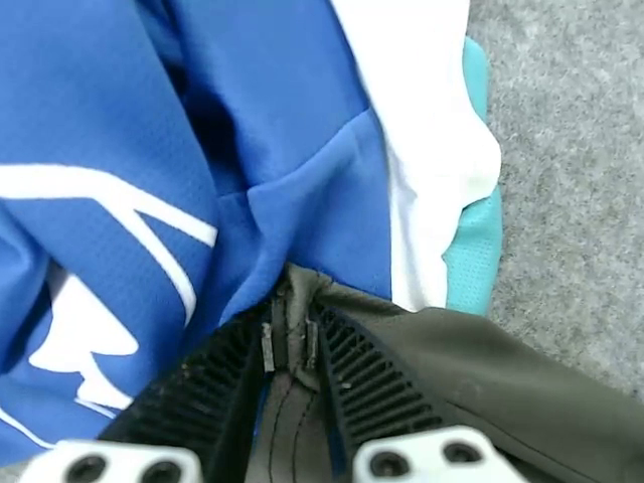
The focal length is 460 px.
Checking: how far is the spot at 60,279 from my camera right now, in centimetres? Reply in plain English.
The spot at 60,279 is at a depth of 9.4 cm.
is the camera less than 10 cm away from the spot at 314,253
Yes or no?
no
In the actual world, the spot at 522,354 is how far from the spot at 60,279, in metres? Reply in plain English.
The distance from the spot at 522,354 to the spot at 60,279 is 0.129 m.
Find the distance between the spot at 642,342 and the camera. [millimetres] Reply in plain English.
From where the picture was taken, the spot at 642,342 is about 170 mm away.
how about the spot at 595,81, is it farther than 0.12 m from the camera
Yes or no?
yes
